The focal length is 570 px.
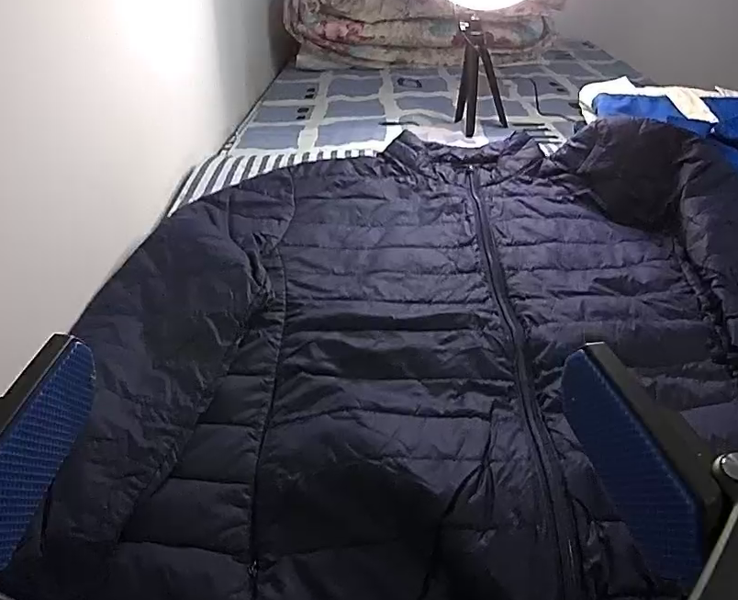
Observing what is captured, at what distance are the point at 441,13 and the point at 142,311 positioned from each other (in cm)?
116.8

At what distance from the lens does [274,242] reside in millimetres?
608

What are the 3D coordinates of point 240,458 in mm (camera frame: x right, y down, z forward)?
(-88, 115, 389)

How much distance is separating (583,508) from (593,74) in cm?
132.7

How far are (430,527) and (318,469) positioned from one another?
8.5 cm

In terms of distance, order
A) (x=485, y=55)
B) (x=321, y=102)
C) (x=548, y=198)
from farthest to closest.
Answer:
(x=321, y=102)
(x=485, y=55)
(x=548, y=198)

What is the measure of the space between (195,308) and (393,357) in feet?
0.62

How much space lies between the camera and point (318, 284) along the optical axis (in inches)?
21.76

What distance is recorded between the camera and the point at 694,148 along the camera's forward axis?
591mm

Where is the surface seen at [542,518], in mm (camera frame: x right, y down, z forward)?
(108, 140, 329)

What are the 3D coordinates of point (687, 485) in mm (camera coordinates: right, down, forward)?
(49, 31, 76)

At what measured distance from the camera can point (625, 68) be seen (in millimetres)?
1431

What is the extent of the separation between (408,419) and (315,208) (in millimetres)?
338

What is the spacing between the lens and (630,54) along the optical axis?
1763 millimetres

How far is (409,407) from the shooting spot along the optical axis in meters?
0.42

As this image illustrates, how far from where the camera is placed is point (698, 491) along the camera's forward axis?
2.92 inches

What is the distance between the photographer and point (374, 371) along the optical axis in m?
0.46

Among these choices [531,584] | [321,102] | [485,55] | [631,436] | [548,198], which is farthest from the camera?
[321,102]

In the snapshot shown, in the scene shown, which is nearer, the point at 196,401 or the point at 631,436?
the point at 631,436

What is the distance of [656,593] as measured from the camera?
0.28m

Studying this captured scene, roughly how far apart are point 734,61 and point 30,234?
233.5 cm

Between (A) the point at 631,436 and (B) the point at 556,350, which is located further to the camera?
(B) the point at 556,350
